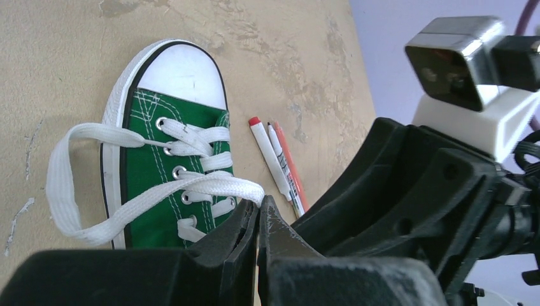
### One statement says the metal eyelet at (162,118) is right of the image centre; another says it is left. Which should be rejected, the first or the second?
the first

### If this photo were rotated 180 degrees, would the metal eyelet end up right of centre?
yes

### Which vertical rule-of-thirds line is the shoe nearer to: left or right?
left

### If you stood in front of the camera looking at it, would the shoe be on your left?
no

